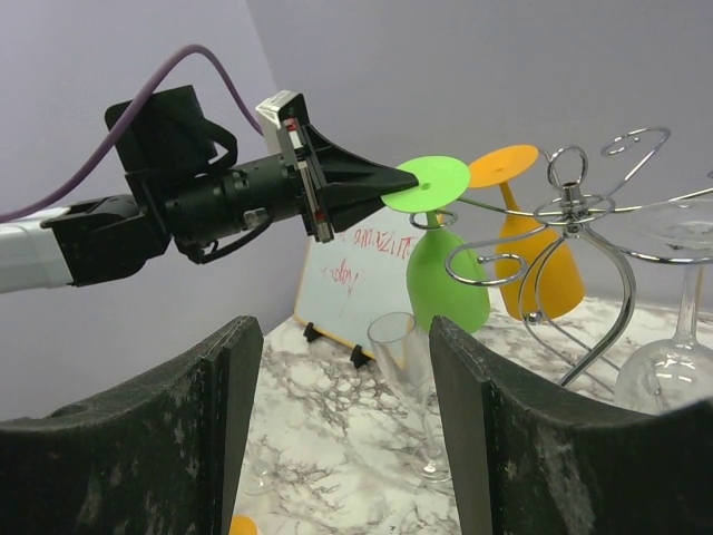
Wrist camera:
Could you estimate how far the stem seen at <684, 334> is from the camera in cm? No need to be exact. Leave out the unit. Answer: 26
Exercise: find the lateral displacement from the fingertips to the stem seen at <684, 334>. [cm] No need to be exact. Leave out the unit. Positive means right. Answer: 20
